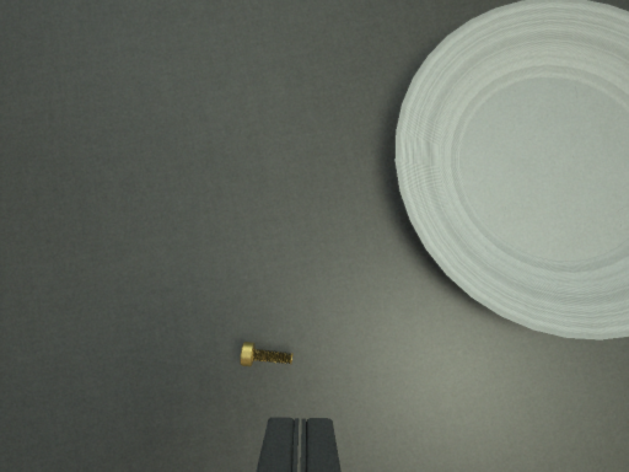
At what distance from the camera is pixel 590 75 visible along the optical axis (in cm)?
28.8

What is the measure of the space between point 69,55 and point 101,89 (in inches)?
1.52

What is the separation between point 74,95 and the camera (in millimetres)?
295

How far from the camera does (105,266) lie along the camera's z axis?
27.4 cm

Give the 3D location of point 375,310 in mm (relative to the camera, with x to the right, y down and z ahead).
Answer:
(41, 51, 268)

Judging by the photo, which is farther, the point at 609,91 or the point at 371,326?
the point at 609,91

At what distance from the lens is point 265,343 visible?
264 mm

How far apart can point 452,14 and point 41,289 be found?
36.3 centimetres

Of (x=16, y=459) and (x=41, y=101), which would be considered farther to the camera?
(x=41, y=101)

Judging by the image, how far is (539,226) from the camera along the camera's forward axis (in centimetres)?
27.2

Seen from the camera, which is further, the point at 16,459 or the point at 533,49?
the point at 533,49

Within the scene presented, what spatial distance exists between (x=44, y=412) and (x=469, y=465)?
10.93 inches

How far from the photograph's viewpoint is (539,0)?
28.0 cm

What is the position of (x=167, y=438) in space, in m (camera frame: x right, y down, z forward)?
(-0.095, 0.131, 0.255)

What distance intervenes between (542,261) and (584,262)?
0.028 m

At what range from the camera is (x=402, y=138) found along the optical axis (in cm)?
26.5

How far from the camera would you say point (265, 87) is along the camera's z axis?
0.969 ft
